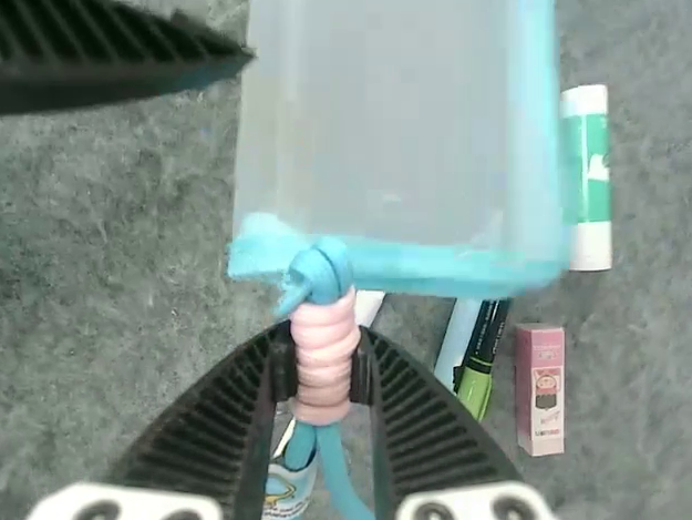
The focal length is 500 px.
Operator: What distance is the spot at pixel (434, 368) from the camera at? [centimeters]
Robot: around 22.6 centimeters
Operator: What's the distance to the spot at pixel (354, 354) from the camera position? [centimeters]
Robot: around 12.5 centimeters
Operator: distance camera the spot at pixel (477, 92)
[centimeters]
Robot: around 22.4 centimeters
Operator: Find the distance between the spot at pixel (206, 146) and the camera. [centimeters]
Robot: around 21.2 centimeters
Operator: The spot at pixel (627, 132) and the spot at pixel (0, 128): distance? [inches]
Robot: around 10.8 inches
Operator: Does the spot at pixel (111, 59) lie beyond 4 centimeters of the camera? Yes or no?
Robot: yes
